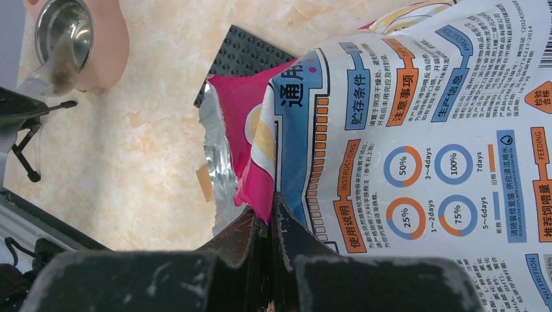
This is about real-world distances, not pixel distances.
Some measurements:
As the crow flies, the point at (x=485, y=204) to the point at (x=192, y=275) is 233 mm.
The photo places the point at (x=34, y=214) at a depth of 581 mm.
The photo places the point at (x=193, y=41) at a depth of 424 mm.
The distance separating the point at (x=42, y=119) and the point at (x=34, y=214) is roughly 201 mm.
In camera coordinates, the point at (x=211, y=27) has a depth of 412 mm.
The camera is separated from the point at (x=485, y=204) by 200 mm.
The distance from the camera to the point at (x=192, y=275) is 32 mm.
